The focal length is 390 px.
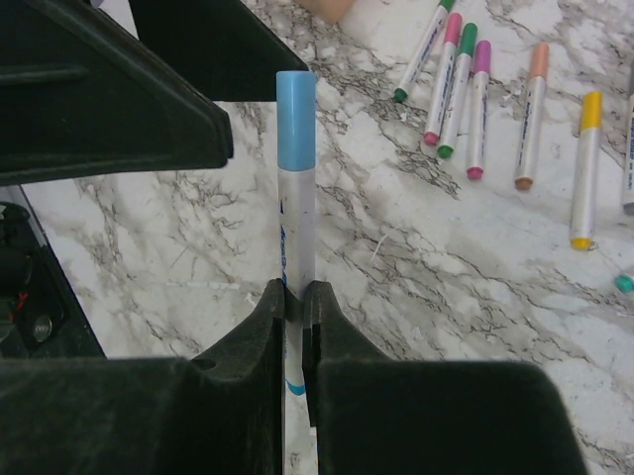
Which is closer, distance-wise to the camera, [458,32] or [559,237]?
[559,237]

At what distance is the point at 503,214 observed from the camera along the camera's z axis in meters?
0.311

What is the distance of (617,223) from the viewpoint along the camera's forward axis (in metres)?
0.283

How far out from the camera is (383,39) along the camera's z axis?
1.242 feet

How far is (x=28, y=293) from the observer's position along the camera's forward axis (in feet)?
1.564

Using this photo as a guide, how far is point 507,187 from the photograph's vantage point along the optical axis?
1.030 feet

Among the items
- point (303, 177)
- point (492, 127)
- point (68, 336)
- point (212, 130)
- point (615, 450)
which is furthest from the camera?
point (68, 336)

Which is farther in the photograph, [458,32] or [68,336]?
[68,336]

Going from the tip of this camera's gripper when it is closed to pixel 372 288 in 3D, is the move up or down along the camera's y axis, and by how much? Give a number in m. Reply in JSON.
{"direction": "down", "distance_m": 0.024}

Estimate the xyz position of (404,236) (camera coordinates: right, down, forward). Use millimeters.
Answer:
(74, -3, 335)

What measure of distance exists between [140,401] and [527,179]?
0.326m

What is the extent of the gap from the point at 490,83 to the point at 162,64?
319 millimetres

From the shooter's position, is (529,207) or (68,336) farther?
(68,336)

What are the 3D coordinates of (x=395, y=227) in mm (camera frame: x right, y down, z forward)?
(67, -11, 340)

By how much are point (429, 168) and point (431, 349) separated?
0.152m

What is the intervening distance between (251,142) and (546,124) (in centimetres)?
27.3

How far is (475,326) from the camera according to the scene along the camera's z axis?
0.303 m

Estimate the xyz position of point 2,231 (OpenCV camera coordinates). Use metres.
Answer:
(-0.412, -0.011, 0.502)

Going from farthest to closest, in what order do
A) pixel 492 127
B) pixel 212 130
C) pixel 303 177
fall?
pixel 492 127 → pixel 303 177 → pixel 212 130

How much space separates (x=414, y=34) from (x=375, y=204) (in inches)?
6.68

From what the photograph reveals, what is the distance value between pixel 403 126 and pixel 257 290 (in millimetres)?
205

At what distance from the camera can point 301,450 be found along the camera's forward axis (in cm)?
33.2

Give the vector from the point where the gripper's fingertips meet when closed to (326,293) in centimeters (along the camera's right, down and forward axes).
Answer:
(0.9, -0.1, -2.2)

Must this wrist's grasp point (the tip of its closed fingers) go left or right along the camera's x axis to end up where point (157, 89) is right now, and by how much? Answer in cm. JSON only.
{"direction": "left", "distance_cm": 3.1}

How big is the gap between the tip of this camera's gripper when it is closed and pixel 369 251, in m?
0.201

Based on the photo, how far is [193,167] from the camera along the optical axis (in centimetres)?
10.0

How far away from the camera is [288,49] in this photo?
154 millimetres
